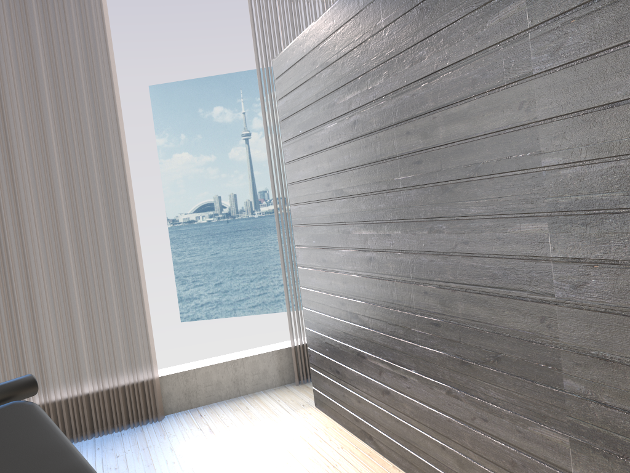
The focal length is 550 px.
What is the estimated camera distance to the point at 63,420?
328 centimetres

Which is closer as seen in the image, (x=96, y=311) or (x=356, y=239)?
(x=356, y=239)

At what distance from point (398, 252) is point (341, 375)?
100 centimetres

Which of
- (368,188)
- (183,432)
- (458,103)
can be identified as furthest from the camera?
(183,432)

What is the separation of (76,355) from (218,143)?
30.8 metres

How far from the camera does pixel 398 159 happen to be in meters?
2.16

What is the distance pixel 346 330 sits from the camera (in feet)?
9.29

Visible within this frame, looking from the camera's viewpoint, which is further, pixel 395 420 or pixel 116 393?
pixel 116 393

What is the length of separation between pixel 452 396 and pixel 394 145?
99 centimetres

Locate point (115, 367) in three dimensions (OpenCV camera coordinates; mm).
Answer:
(-1235, 813, 3376)

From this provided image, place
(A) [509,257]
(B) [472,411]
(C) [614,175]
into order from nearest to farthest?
(C) [614,175], (A) [509,257], (B) [472,411]

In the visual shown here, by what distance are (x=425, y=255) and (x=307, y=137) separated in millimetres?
1154

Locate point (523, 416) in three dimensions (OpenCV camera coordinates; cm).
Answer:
(66, 57, 172)

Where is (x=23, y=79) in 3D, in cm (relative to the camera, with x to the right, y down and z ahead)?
(-170, -91, 317)

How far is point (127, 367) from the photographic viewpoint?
134 inches

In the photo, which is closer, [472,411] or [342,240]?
[472,411]

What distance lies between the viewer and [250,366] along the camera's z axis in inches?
149

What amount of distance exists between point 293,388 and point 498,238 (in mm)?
2442

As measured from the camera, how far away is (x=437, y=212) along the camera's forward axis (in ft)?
6.48

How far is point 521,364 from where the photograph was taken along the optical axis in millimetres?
1688

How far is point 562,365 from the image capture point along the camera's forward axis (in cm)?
154

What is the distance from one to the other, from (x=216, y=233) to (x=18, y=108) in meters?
30.6

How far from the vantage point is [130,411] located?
341cm
